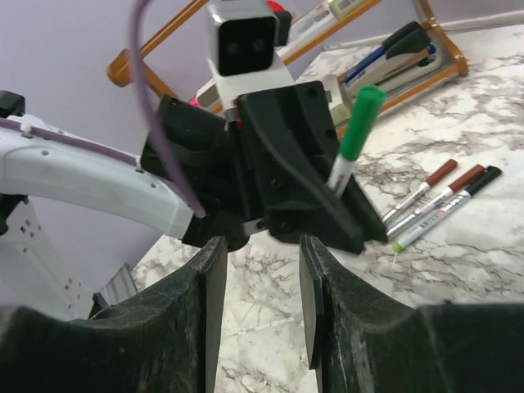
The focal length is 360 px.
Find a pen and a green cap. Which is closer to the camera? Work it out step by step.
Pen: at (494, 172), depth ≈ 38.0 cm
Green cap: at (371, 97), depth ≈ 14.7 cm
Comparison: 14.7 < 38.0
Answer: green cap
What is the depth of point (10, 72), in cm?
62.7
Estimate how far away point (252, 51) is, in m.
0.23
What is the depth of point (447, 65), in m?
0.53
